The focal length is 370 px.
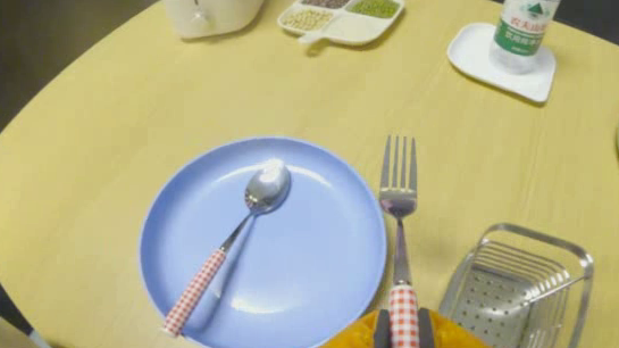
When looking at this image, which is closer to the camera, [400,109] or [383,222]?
[383,222]

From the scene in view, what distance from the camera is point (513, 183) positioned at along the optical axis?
313 mm

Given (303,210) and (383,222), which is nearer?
(383,222)

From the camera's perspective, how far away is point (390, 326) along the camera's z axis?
0.122 meters

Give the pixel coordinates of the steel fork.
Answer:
(398, 201)

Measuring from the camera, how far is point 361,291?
10.20 inches

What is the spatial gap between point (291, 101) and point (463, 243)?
9.84 inches

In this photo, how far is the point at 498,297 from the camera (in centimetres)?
25.2

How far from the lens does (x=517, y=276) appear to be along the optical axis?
25.7 centimetres

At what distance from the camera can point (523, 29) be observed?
13.26 inches

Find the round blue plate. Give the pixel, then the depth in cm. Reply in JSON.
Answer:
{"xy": [311, 292], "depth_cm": 27.9}

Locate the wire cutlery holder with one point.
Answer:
(519, 298)

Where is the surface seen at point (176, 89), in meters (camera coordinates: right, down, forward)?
(-0.178, -0.121, 0.450)

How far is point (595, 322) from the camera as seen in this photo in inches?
8.64

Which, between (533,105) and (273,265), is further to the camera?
(533,105)

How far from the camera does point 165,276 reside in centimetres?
29.5

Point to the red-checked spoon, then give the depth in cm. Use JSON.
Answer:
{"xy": [232, 241], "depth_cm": 29.4}

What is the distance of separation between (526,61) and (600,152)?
0.514 feet

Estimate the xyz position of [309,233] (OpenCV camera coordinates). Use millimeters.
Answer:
(-1, 56, 307)

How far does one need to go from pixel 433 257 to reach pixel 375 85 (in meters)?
0.232

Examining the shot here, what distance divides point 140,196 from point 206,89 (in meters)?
0.169
